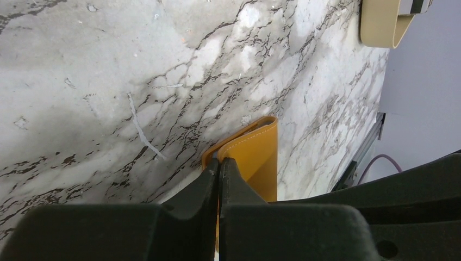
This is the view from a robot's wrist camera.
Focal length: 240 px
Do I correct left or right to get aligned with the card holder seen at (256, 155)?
right

